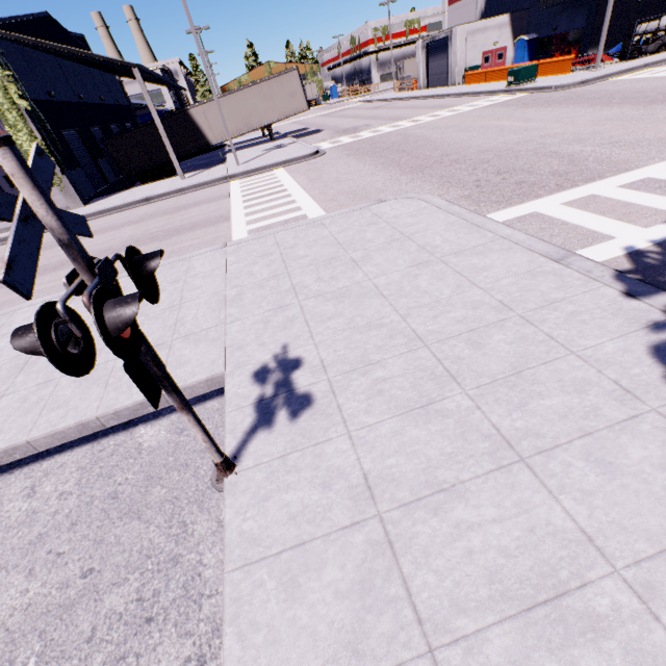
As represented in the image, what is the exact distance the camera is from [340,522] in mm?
2609

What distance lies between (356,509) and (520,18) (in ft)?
163

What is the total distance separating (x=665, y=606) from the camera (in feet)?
6.23

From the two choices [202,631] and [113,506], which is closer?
[202,631]

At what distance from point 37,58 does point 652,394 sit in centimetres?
3101

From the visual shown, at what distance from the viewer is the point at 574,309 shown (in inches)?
159

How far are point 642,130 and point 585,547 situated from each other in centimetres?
1364

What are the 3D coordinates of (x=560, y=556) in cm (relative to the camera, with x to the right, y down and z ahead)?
(148, 146, 217)

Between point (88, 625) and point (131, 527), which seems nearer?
point (88, 625)

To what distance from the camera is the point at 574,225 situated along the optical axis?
6.28 meters

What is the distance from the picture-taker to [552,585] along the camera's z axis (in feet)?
6.79

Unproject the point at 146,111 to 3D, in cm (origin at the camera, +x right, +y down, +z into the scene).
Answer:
(-3076, -3642, 5484)

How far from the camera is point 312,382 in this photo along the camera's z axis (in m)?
3.92

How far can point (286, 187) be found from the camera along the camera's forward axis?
45.2ft

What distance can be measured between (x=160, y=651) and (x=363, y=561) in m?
1.61

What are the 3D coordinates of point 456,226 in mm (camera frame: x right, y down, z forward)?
(2469, -2136, 6668)

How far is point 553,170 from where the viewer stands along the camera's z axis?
9000 mm

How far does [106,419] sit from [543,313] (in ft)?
18.6

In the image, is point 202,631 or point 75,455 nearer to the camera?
point 202,631

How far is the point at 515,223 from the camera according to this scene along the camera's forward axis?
270 inches

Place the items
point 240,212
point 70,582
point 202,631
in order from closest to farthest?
1. point 202,631
2. point 70,582
3. point 240,212

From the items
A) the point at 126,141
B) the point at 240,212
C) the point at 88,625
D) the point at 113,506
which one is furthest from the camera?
the point at 126,141

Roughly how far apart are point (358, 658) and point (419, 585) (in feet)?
1.79
